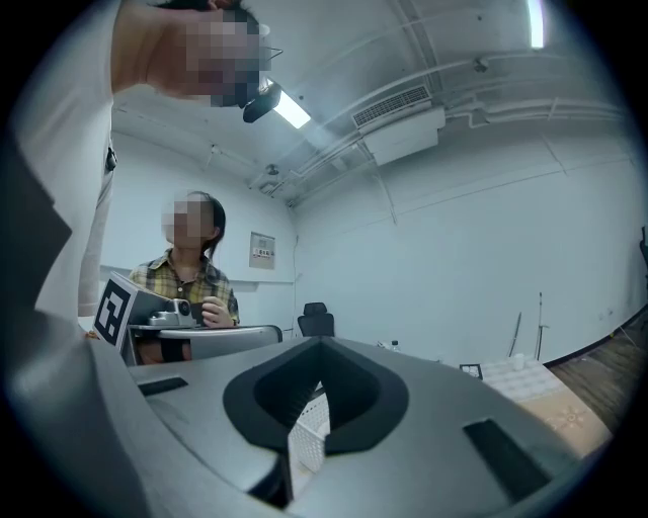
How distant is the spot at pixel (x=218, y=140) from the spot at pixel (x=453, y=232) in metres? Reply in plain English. Best guess: 2.88m.
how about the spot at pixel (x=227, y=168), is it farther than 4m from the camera No
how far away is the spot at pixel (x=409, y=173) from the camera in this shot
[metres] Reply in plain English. The camera is 1.64m from the spot at pixel (x=409, y=173).
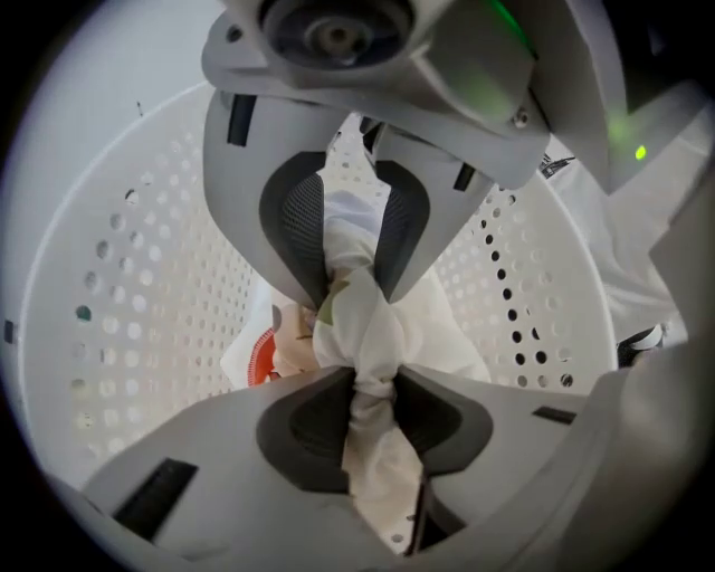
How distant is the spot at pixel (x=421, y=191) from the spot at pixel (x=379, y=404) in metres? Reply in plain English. Best guess: 0.11m.
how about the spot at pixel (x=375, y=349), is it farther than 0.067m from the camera Yes
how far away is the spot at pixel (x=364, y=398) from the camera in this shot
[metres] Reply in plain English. The camera is 0.09m from the spot at pixel (x=364, y=398).
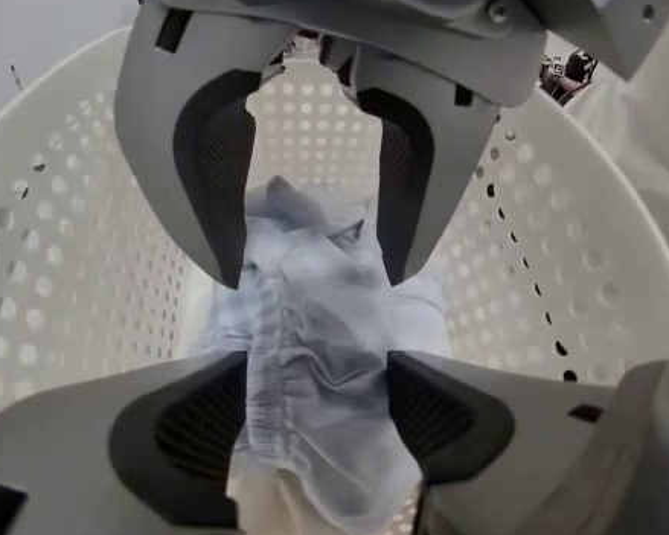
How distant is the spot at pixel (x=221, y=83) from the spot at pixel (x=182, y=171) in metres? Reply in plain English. Best guess: 0.04m.
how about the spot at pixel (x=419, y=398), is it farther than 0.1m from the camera No
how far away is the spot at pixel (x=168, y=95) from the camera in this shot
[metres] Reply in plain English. The camera is 0.05m from the spot at pixel (x=168, y=95).
